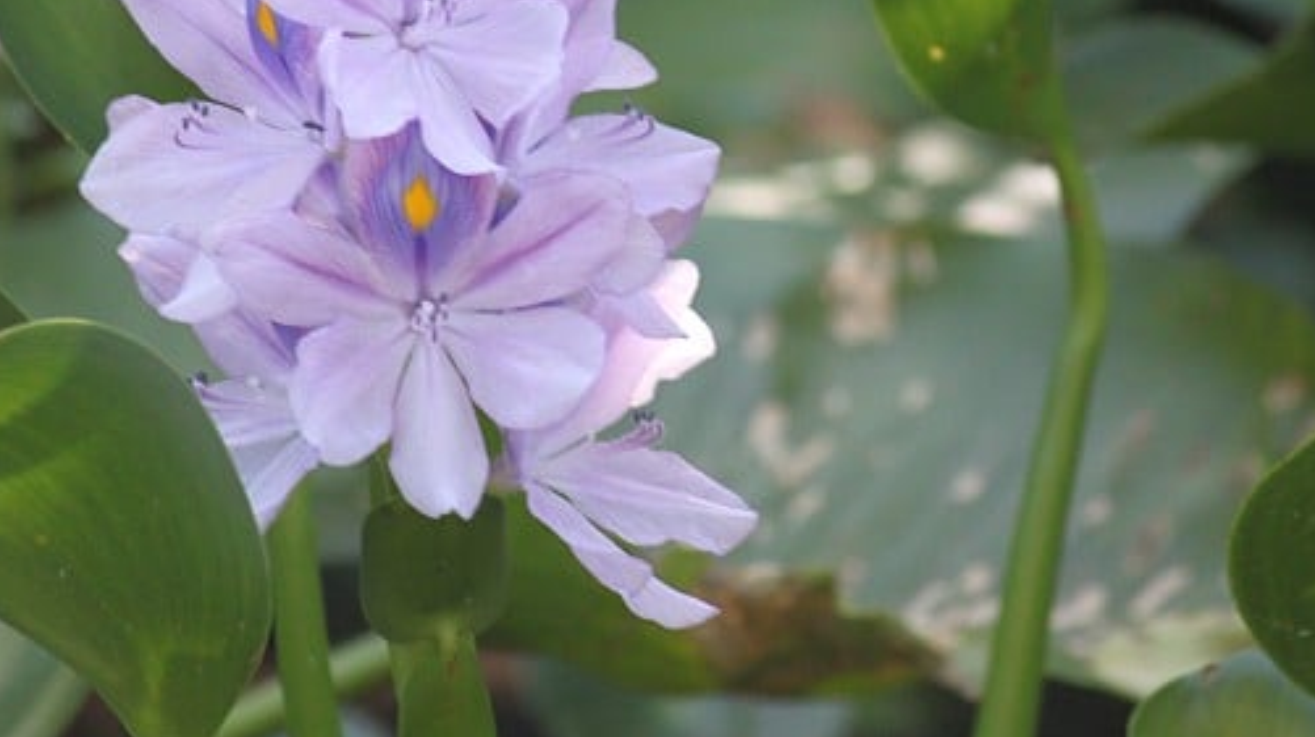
the depth at the green sheath at flower base at (434, 573) (meters)? A rough figure will do. Return JSON. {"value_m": 0.50}
What's the depth to the water hyacinth flower at (413, 145) (meters)? A rough figure will do. Return JSON. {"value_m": 0.49}
Estimate the camera's range to the spot at (450, 662). Report lengths in meters. A rough figure will do. Return JSON. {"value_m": 0.52}
From where this photo was taken, how far away is the spot at (408, 40) (meters)? A rough figure will do. Return JSON. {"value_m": 0.49}
More than 1 meter between the camera and the spot at (248, 224)? Return JSON. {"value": false}
How far is the spot at (108, 360) from me, looking through this camera (meters)? A rough figure will do. Return JSON. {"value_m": 0.48}
